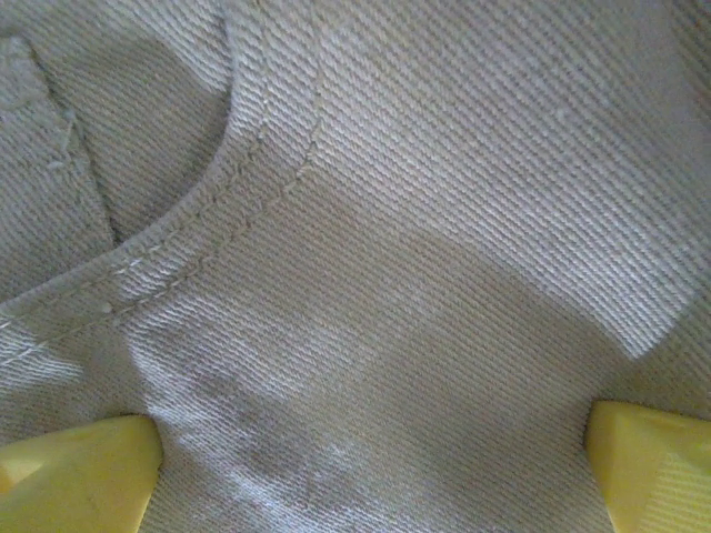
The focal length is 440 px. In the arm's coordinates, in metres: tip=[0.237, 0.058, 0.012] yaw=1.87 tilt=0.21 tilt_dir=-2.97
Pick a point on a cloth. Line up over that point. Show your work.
Cloth: at (422, 222)
Where the gripper would land: (367, 431)
Gap right in the image ≈ 0.011 m
Gap up in the image ≈ 0.045 m
Image right, in the arm's axes = (cos(yaw), sin(yaw)) = (cos(1.87), sin(1.87)) = (-0.295, 0.956)
Image up, in the arm's axes = (-sin(yaw), cos(yaw)) = (-0.956, -0.295)
Move = gap right × image right + gap up × image up = 0.011 × (-0.295, 0.956) + 0.045 × (-0.956, -0.295) = (-0.046, -0.003) m
Goal = tip + move = (0.237, 0.058) + (-0.046, -0.003) = (0.191, 0.055) m
Length of the move = √((-0.046)² + (-0.003)²) = 0.046 m
Lined up already (within 0.02 m)? 0.046 ≥ 0.02, so no
